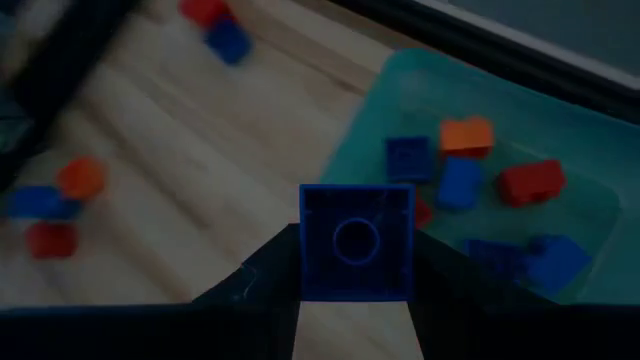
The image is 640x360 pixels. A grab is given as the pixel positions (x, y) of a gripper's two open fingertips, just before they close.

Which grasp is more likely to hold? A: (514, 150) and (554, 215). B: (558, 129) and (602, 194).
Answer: A

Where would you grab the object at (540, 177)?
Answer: [[516, 152], [533, 220]]

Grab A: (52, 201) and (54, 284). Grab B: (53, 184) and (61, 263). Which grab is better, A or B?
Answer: B

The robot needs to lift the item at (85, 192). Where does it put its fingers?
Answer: [[56, 168], [86, 227]]

